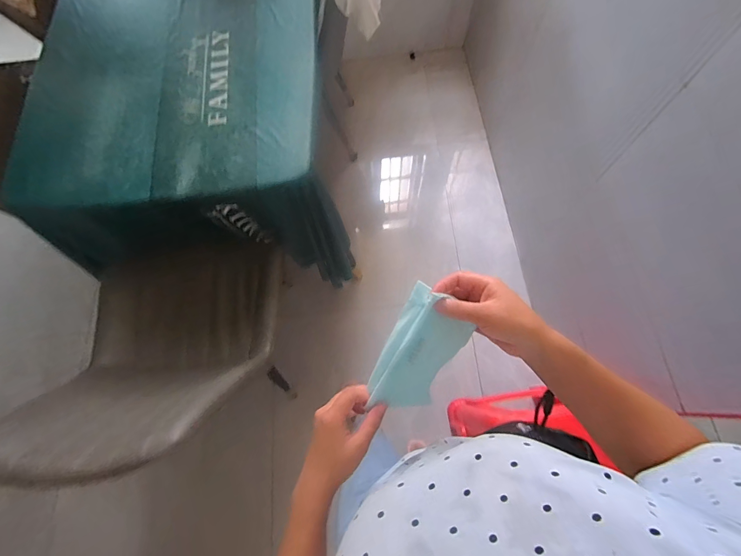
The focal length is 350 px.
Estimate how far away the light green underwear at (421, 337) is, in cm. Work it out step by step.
Endpoints: (430, 287), (368, 409)
Actual size ≈ 15.7 cm
Size in pixels = √((430 - 368)² + (409 - 287)²) = 137 px
Depth = focal length × actual size / size in pixels = 350 × 15.7 / 137 = 40.1 cm
